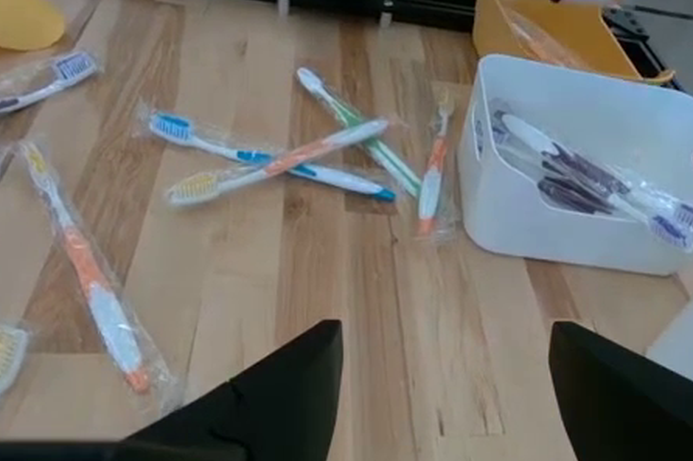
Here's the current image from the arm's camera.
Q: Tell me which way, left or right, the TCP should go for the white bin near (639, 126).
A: Right
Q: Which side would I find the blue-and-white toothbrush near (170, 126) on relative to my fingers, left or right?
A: Left
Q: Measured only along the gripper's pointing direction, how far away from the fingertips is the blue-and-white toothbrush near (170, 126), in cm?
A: 28.8cm
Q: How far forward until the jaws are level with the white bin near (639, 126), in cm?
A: 34.2cm
